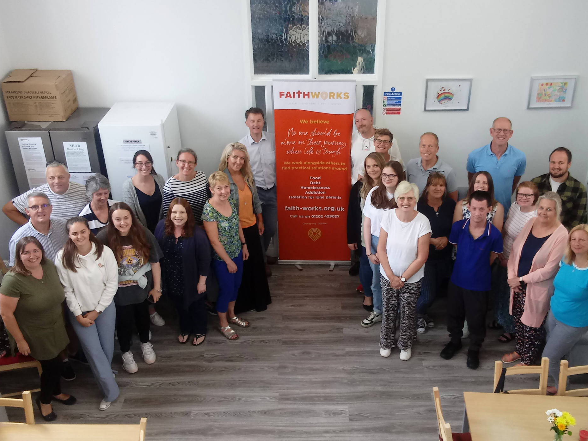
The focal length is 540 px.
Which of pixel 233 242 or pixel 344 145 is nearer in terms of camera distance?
pixel 233 242

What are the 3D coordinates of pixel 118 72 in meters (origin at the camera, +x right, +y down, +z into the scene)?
(-1.69, -1.42, 5.20)

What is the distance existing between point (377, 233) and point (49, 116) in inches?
125

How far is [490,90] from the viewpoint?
5.15 m

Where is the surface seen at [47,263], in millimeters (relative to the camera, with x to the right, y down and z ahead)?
(-1615, 280, 3556)

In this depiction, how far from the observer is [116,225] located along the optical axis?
3.74 m

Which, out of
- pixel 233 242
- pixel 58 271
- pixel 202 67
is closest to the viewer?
pixel 58 271

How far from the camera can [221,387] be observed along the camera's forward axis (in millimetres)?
4218

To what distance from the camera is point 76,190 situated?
4302 mm

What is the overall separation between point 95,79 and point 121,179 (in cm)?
108

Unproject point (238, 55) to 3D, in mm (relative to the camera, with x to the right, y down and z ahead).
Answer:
(-531, -1574, 5139)

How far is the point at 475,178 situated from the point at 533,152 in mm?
1636

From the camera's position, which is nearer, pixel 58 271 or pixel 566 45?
pixel 58 271

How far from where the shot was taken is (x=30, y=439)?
2943 millimetres

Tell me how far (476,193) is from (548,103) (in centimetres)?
195

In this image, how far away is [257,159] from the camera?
17.2 ft

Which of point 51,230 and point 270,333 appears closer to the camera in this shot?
point 51,230

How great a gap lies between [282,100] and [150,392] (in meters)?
2.83

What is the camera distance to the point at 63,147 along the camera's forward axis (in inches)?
191

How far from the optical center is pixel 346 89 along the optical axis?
16.6 feet

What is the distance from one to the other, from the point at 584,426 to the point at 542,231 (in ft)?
4.64

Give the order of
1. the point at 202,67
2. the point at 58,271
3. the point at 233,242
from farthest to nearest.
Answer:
the point at 202,67 → the point at 233,242 → the point at 58,271

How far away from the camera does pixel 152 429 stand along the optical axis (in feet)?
12.7
